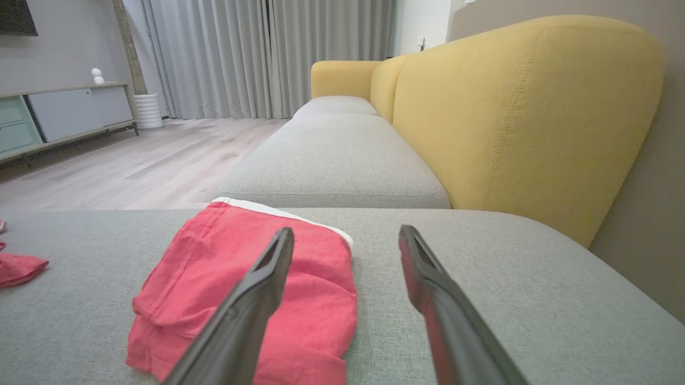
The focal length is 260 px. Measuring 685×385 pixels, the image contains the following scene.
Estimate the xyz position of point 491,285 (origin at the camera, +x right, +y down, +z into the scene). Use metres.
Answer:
(0.151, 0.073, 0.265)

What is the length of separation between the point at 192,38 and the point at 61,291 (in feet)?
12.69

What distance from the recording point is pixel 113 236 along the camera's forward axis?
1.091 ft

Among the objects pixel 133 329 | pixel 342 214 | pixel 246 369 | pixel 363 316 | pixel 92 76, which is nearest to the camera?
pixel 246 369

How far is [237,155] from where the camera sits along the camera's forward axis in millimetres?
1972

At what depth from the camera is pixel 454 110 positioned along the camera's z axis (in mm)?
650

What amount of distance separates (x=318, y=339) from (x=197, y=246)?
0.408 feet

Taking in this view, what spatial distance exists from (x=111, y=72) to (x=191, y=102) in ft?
2.99

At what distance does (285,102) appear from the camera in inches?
133.99

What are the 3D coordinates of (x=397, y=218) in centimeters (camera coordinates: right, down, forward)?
(8.4, 0.7, 40.2)

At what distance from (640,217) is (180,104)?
4.19 meters

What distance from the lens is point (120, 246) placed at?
0.31 m

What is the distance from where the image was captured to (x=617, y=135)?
456mm

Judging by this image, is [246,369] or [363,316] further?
[363,316]

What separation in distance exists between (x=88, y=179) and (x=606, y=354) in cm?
220.9

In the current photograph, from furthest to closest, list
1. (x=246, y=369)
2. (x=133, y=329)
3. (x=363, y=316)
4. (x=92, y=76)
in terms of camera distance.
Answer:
(x=92, y=76) > (x=363, y=316) > (x=133, y=329) > (x=246, y=369)

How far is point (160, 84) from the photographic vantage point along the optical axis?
129.08 inches

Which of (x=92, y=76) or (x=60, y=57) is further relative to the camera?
(x=92, y=76)

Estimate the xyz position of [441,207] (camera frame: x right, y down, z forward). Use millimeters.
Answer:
(224, -15, 597)

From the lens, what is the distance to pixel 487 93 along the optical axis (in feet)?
1.67

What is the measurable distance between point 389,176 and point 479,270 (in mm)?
361

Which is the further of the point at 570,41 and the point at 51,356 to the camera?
the point at 570,41

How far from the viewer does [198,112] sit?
3.44 m
